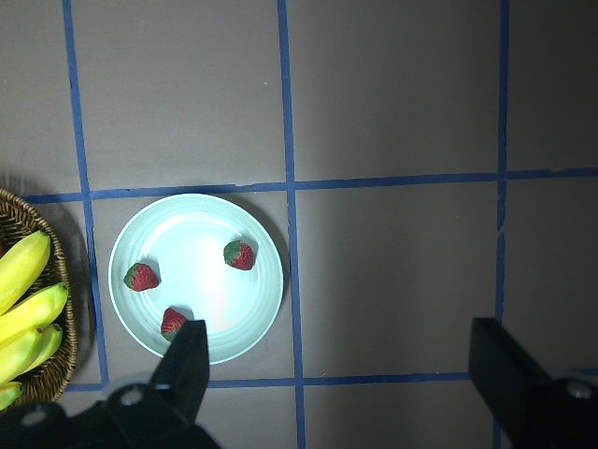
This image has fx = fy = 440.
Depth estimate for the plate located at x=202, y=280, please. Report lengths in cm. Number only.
51.4
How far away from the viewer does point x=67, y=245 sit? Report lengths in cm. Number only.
51.8
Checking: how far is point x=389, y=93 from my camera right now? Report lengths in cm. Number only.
48.5
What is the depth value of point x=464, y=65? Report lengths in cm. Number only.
47.9
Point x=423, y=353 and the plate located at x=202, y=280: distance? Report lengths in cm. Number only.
27.8
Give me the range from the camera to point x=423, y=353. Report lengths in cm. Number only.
52.4
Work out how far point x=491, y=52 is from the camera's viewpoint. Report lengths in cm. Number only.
47.6
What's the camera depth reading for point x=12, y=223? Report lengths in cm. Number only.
51.1
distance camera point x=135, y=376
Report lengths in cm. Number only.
53.6
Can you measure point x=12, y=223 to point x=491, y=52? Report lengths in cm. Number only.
57.8
